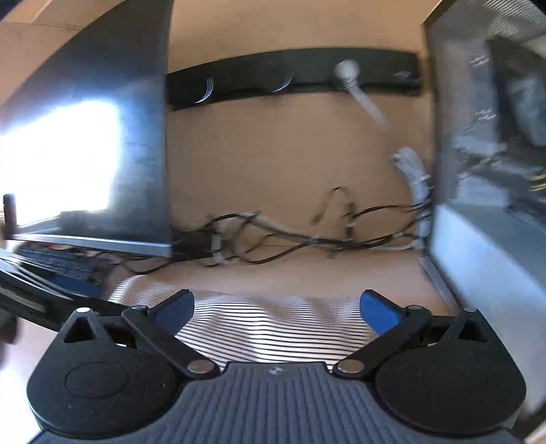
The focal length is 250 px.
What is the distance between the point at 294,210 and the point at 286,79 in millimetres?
247

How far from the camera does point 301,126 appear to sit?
0.425 m

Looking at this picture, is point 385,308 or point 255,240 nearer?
point 385,308

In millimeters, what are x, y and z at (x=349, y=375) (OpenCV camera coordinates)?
(24, 35, 51)

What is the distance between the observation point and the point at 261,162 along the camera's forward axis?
0.466 metres

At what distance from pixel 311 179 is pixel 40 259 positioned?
64.2cm

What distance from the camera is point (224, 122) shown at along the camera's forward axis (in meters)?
0.462

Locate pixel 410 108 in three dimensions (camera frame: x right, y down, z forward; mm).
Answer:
(292, -225, 354)

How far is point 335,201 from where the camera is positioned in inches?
17.67

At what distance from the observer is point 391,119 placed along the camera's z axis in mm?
373

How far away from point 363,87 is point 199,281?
1.486 feet

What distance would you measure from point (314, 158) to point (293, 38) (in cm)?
24.3

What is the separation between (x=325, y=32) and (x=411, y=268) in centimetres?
46.5

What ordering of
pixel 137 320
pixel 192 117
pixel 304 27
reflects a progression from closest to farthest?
pixel 137 320 → pixel 304 27 → pixel 192 117

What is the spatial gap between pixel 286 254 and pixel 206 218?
183mm

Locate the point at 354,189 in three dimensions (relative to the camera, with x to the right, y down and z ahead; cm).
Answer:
(19.4, -7.9, 43.4)

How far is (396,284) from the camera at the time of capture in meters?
0.358

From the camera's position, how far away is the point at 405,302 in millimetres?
314

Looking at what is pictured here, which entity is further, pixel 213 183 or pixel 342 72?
pixel 213 183

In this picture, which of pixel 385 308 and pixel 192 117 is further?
pixel 192 117

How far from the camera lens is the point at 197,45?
0.430m

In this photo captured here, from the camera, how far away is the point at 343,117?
39.8 centimetres

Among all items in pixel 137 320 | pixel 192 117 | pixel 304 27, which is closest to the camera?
pixel 137 320
